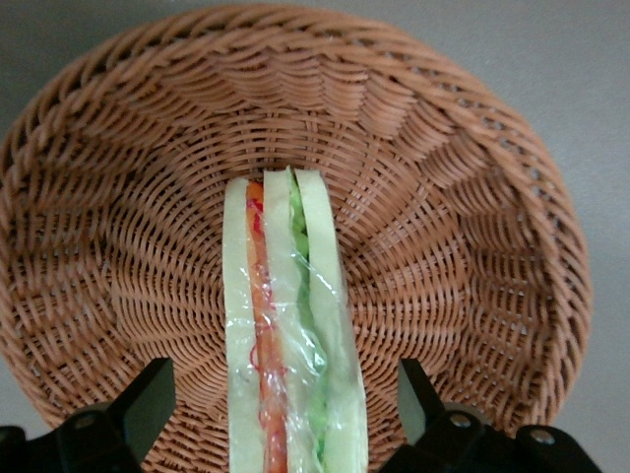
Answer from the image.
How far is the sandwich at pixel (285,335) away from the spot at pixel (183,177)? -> 10.4 centimeters
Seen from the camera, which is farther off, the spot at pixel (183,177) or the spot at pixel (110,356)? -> the spot at pixel (110,356)
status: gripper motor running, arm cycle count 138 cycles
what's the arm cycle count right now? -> 138 cycles
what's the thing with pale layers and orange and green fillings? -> it's a sandwich in clear plastic wrap.
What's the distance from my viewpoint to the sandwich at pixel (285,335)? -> 15.2 centimeters
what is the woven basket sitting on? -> the basket is sitting on a plain grey surface.
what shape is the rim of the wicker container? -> round
